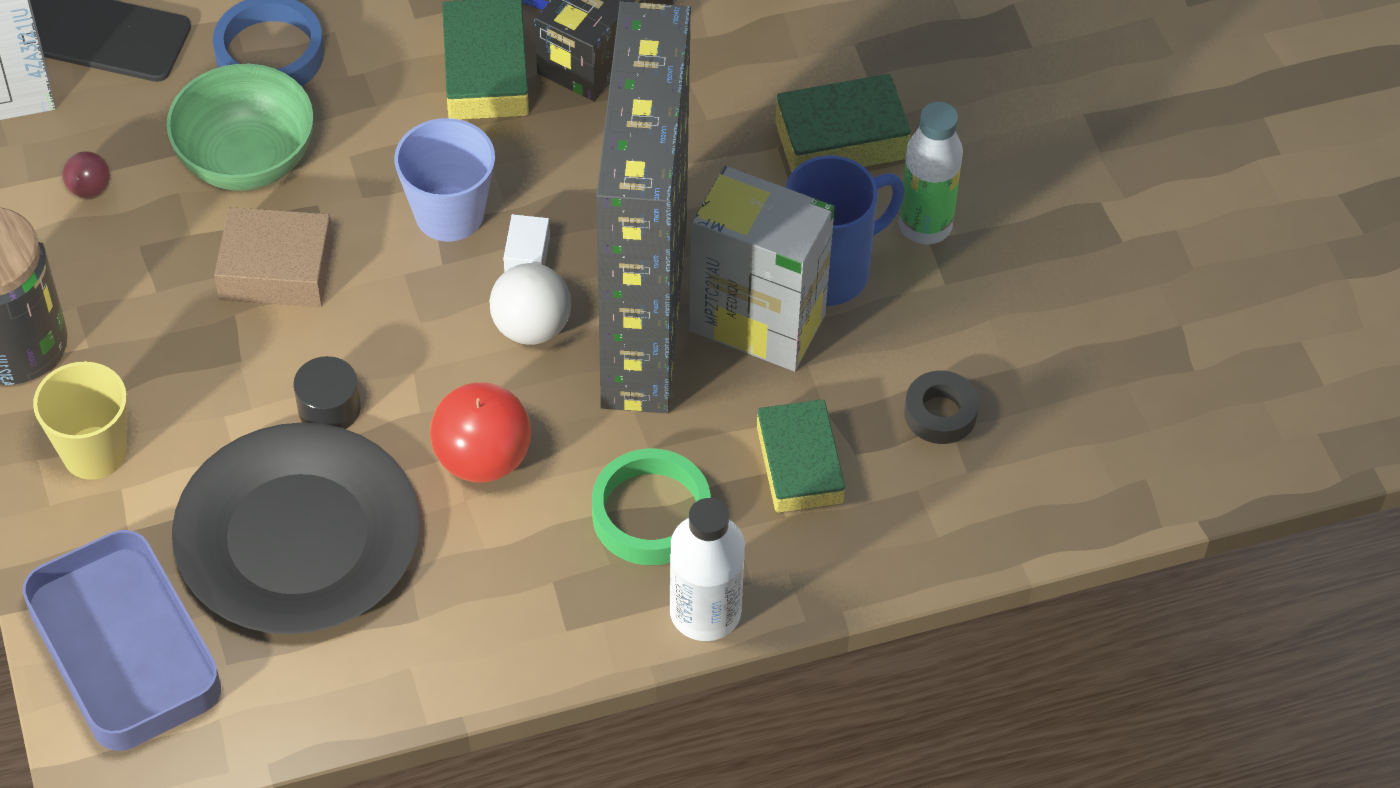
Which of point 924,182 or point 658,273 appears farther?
point 924,182

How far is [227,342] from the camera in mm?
2517

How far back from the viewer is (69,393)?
2.43 meters

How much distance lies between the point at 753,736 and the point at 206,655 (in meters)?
0.92

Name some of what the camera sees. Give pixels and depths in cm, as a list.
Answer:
- sponge (844, 122): 260.4 cm
- box (759, 267): 241.3 cm

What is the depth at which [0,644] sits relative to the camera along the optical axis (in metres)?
3.18

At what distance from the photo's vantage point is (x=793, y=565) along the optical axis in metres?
2.41

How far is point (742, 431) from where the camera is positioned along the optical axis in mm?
2476

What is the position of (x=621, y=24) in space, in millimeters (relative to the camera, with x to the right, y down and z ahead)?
(-60, -283, 2339)

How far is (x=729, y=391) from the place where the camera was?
8.194ft

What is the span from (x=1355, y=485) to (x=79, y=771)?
1.03m

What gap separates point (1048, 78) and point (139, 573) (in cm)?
90.4

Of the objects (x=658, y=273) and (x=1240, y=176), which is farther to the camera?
(x=1240, y=176)

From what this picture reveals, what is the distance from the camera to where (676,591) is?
232.9 cm

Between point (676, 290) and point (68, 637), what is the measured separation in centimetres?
55.4

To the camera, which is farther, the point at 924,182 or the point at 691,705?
the point at 691,705

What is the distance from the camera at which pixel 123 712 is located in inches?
91.46

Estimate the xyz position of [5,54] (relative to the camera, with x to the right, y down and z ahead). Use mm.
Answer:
(-586, -286, 2575)
